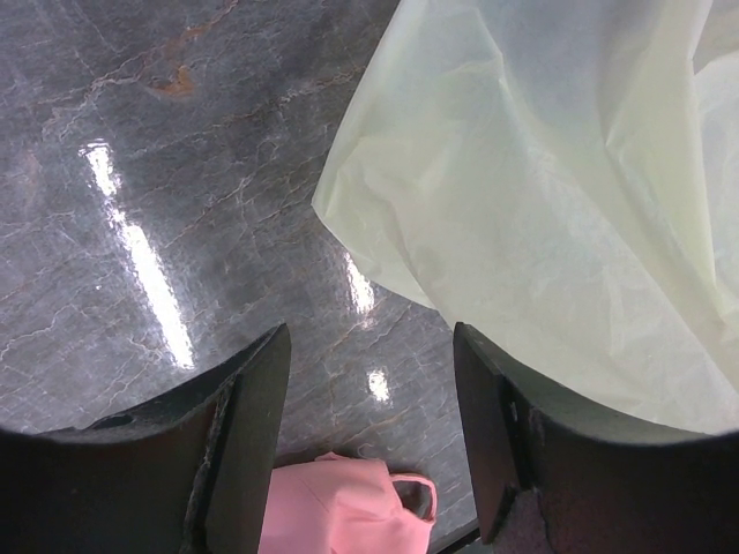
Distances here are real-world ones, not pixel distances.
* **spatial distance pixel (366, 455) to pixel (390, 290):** 143 millimetres.
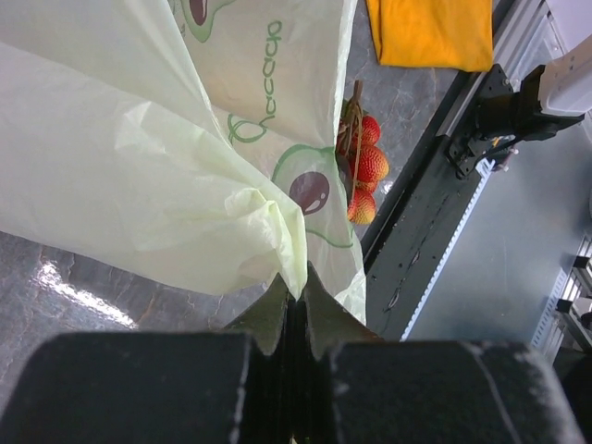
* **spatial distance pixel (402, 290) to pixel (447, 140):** 239 millimetres.
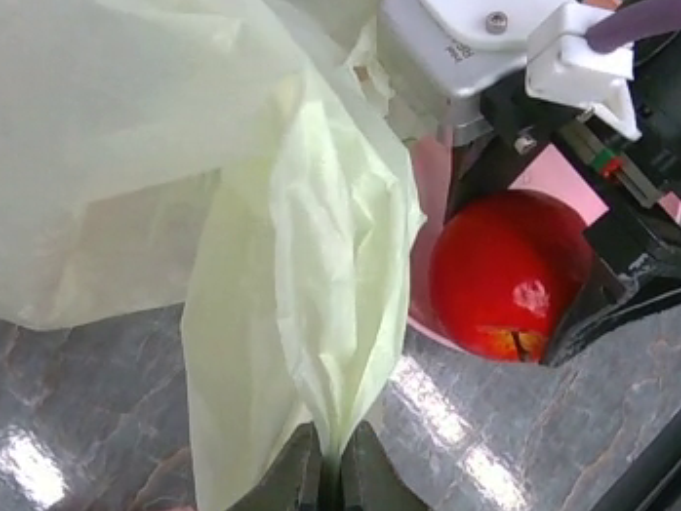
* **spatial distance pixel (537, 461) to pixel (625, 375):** 73 millimetres.
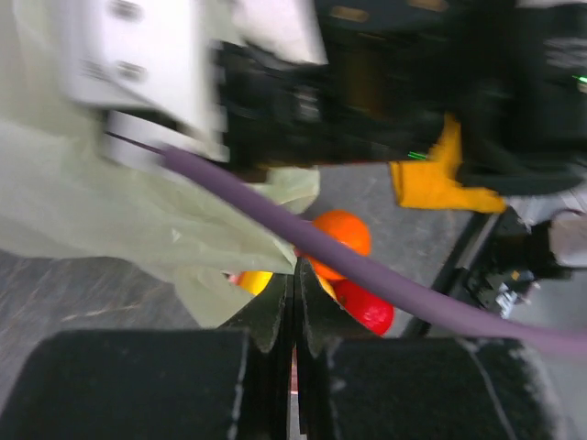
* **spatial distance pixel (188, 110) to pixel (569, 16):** 130 millimetres.
